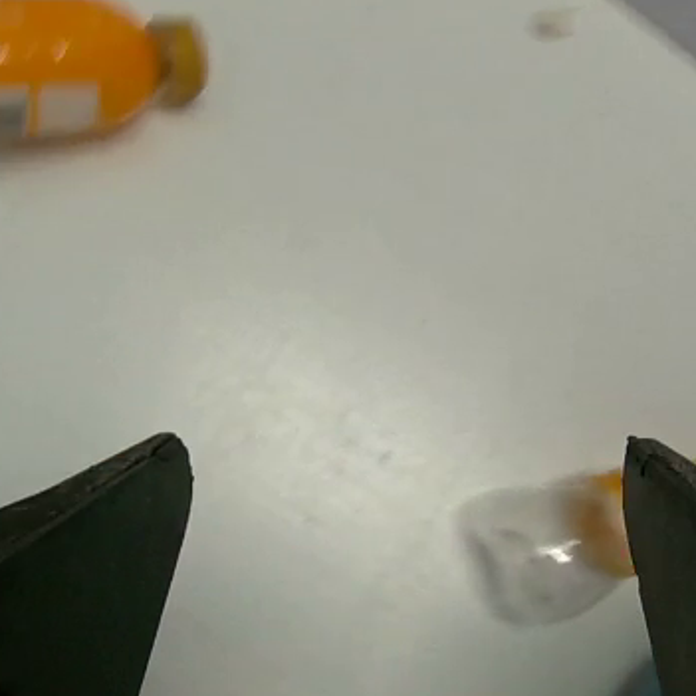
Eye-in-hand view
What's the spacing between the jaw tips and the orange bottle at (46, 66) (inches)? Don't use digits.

twelve inches

